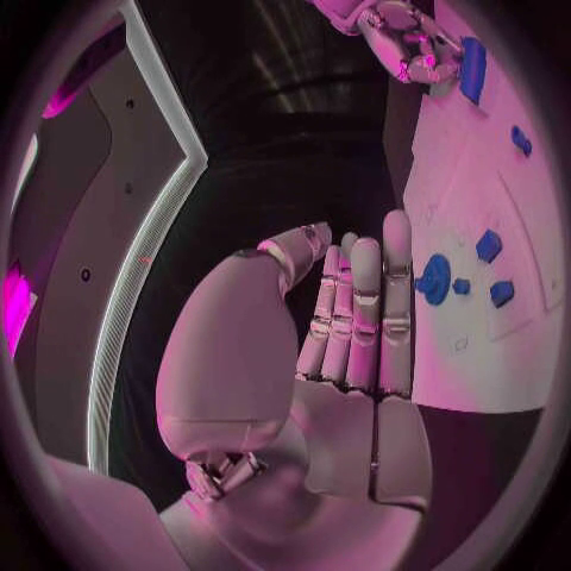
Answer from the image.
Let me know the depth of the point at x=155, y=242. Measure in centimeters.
Approximately 110.4 centimeters.
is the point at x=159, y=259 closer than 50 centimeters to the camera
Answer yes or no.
No.
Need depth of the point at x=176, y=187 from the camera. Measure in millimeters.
Approximately 1221 millimeters.
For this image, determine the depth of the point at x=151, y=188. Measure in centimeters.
Approximately 104.7 centimeters.
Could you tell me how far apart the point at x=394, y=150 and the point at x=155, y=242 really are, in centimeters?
Approximately 166.1 centimeters.
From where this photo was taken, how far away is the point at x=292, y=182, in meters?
Approximately 0.873 meters.
